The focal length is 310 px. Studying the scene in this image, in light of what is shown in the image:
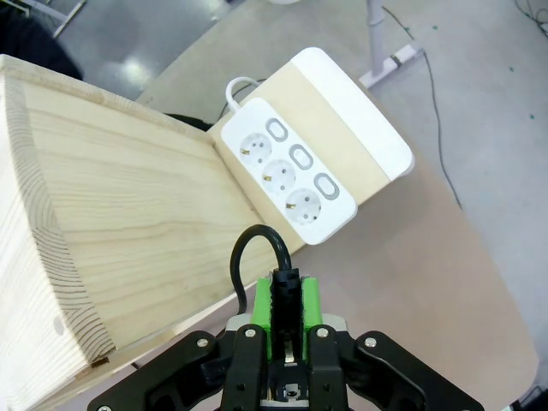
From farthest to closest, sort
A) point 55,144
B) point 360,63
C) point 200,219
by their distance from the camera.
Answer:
point 360,63 → point 200,219 → point 55,144

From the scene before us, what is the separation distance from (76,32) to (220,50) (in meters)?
1.69

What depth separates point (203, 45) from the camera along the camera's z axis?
1.60 m

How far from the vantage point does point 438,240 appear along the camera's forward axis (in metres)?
0.36

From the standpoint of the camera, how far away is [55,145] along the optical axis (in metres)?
0.15

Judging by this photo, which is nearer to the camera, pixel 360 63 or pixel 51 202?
pixel 51 202

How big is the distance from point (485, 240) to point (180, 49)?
6.348ft

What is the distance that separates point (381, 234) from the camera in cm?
38.5

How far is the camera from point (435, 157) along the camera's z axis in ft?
3.88

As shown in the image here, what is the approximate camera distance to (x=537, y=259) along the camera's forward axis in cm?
101.0

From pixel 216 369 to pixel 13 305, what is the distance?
0.12 meters

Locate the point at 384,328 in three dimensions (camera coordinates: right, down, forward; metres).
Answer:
(0.150, 0.157, 0.381)

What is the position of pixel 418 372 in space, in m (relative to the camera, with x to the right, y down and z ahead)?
(0.044, 0.049, 0.079)

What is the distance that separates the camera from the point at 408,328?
371 mm

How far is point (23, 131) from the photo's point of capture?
4.95 inches

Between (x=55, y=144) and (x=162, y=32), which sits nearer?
(x=55, y=144)

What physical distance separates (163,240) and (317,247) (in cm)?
25.7

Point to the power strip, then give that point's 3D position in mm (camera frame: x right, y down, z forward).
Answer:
[291,179], at (19, -35, 329)
